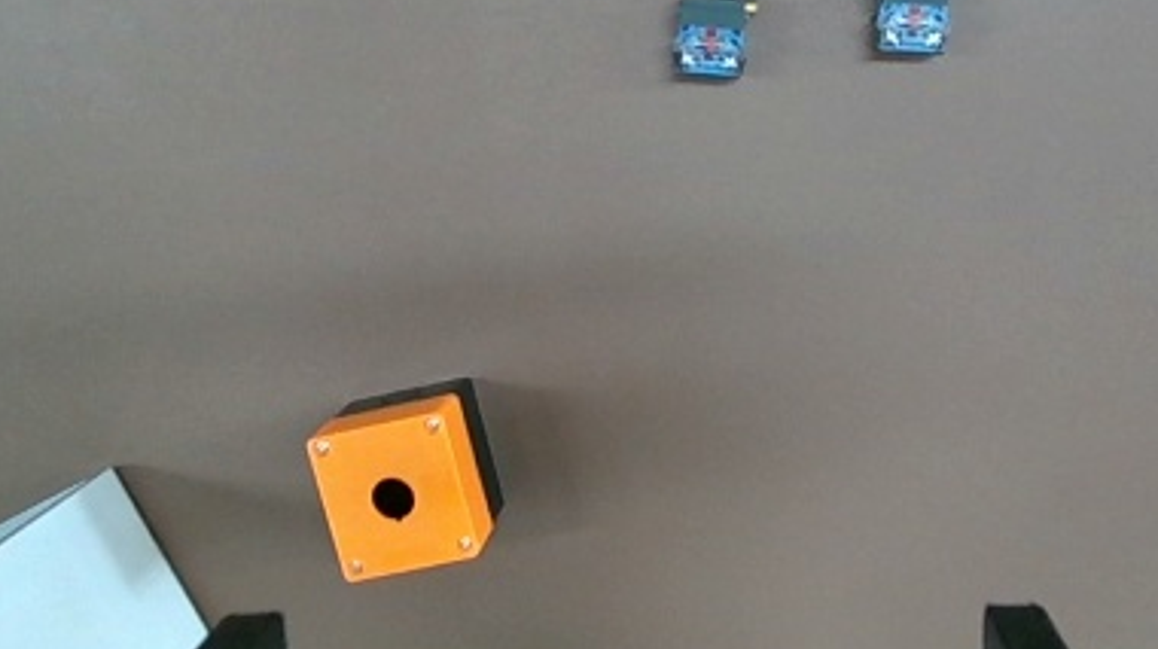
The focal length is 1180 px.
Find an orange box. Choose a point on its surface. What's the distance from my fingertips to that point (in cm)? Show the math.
Where the fingertips would meet: at (636, 629), depth ~ 16.4 cm
Orange box: at (406, 470), depth ~ 58.8 cm
Forward = object depth - fingertip depth = 58.8 - 16.4 = 42.4 cm
Right of the fingertips ~ -14.2 cm
Down from the fingertips ~ 7.5 cm
Total distance = sqrt(forward**2 + right**2 + down**2) = sqrt(42.4**2 + (-14.2)**2 + 7.5**2) = 45.3 cm
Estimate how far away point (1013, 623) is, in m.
0.151
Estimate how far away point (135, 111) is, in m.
0.628
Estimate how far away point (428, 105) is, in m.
0.622
